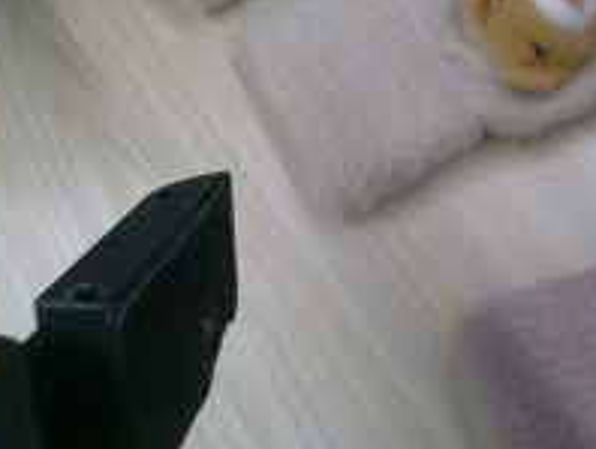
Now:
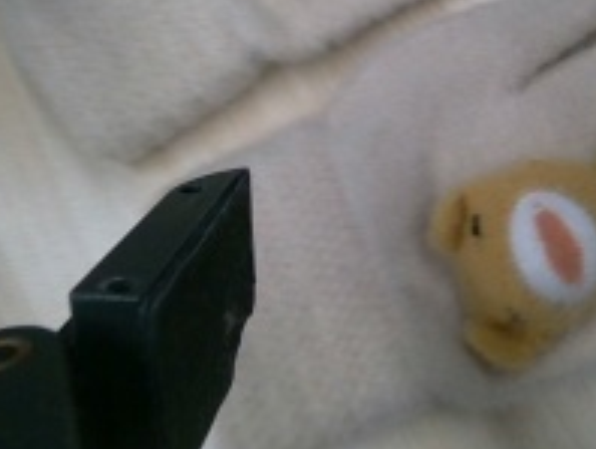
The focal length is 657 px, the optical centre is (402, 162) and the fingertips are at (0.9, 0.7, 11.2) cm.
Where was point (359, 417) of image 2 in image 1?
[426, 142]
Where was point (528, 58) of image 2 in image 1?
out of view
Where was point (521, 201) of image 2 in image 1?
out of view
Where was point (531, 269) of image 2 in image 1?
[544, 1]
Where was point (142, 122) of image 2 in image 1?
out of view
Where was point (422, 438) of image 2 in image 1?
[476, 181]
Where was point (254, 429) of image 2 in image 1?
[343, 160]
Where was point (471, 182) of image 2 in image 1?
out of view
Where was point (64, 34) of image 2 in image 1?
out of view
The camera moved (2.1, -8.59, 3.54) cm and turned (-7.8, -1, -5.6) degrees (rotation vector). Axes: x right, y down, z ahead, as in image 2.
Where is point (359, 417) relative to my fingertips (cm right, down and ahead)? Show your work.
Same point in image 1: (426, 142)
Lens distortion: small
Corrected for the turn = (426, 142) rotated by (7.8, 1, 5.6) degrees = (444, 55)
Disparity in y = 55 − 417 = -362 px
Pixels from centre = 55 − 162 = -107 px
Depth = (focal length × move down − pixels from centre × move ahead) / disparity = (657 × (-8.59) − (-107) × 3.54) / (-362) = (-5643.63 − (-378.78)) / (-362) = -5264.85 / (-362) = 14.5 cm
Right of the camera = (x − centre x) × depth / focal length = (359 − 402) × 14.5 / 657 = -0.9 cm
Down from the camera = (y − centre y) × depth / focal length = (417 − 162) × 14.5 / 657 = 5.6 cm
Offset = (right, down, depth) − fingertips = (-0.9, 5.6, 14.5) − (0.9, 0.7, 11.2) = (-1.8, 4.9, 3.3) cm
Between the fingers? no
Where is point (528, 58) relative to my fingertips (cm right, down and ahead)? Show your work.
Same point in image 1: out of view, so can't triangulate
Depth by eye ≈ 16.8 cm
Right of the camera = (x − centre x) × depth / focal length = (528 − 402) × 16.8 / 657 = 3.2 cm
Down from the camera = (y − centre y) × depth / focal length = (58 − 162) × 16.8 / 657 = -2.7 cm
Offset = (right, down, depth) − fingertips = (3.2, -2.7, 16.8) − (0.9, 0.7, 11.2) = (2.3, -3.4, 5.6) cm
Between the fingers? no
